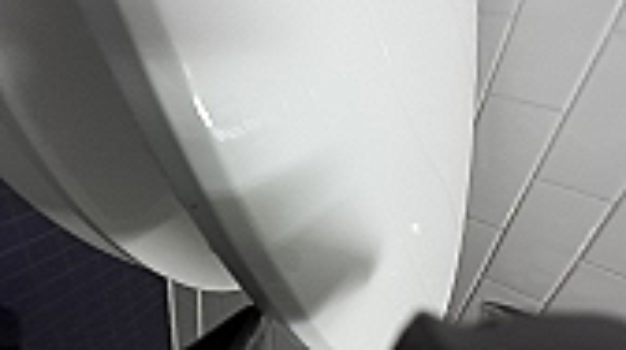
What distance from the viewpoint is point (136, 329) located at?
0.851 m

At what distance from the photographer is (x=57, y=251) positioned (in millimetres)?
614

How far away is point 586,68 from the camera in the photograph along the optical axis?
0.351 metres

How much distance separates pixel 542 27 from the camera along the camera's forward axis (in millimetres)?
359

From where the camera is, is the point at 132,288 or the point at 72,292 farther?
the point at 132,288

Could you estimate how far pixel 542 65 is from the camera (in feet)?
1.205

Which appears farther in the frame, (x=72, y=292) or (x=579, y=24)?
(x=72, y=292)

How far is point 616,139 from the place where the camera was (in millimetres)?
355

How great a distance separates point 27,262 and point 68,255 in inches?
2.65

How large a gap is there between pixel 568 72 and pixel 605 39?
0.132ft

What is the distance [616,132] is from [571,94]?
0.059 m

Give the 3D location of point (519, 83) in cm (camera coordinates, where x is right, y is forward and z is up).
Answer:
(24.4, 38.4, 11.7)

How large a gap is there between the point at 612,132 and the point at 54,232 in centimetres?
83.3

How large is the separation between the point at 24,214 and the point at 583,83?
0.801 metres

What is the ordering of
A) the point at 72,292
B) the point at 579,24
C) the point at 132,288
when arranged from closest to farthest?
1. the point at 579,24
2. the point at 72,292
3. the point at 132,288

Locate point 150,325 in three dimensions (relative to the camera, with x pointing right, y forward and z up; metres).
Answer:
(-0.428, 0.900, -0.384)

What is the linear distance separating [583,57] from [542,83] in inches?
1.62

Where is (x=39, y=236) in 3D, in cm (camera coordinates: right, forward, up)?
(-46.9, 57.7, -9.1)

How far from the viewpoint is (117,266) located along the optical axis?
74.1 centimetres

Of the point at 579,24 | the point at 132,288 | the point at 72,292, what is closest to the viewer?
the point at 579,24

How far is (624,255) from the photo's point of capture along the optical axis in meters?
0.390

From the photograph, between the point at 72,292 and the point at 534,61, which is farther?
the point at 72,292

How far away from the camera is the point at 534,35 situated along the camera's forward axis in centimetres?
36.3
